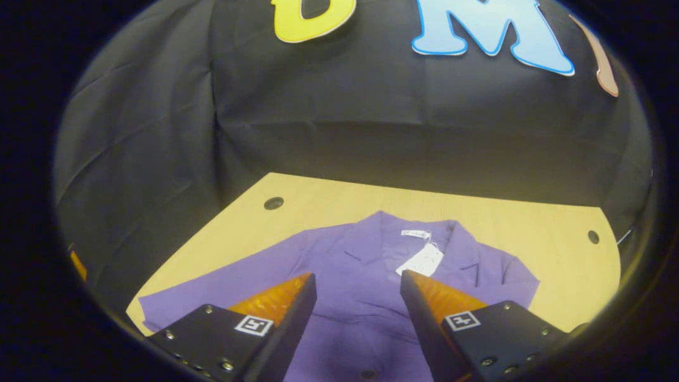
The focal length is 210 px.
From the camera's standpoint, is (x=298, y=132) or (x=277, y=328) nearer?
(x=277, y=328)

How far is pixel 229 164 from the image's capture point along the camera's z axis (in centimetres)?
77.5

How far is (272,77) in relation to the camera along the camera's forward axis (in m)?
0.468

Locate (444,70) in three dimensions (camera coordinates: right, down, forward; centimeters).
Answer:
(19.3, -25.8, 28.0)

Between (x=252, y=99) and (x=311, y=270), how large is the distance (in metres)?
0.582

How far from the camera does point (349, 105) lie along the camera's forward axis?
420 millimetres

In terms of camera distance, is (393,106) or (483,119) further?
(393,106)

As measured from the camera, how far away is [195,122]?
66.4 centimetres

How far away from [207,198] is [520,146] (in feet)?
3.910

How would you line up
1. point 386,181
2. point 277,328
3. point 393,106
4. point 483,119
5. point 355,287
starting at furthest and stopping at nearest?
1. point 386,181
2. point 393,106
3. point 483,119
4. point 355,287
5. point 277,328

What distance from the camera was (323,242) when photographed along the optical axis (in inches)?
13.14

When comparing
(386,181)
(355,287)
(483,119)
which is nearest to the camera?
(355,287)

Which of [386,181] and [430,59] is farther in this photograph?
[386,181]

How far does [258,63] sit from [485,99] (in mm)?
609

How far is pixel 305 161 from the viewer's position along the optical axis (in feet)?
1.886

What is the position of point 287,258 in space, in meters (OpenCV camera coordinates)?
(-0.089, 0.128, 0.316)

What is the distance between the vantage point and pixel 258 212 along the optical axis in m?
0.473

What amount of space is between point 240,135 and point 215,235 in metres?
0.434

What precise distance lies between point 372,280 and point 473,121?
370 millimetres

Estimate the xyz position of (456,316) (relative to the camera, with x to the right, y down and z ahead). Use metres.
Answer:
(0.052, 0.068, 0.064)

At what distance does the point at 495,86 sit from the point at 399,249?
1.263ft

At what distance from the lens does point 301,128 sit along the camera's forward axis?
51.9cm

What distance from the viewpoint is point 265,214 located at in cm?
46.2
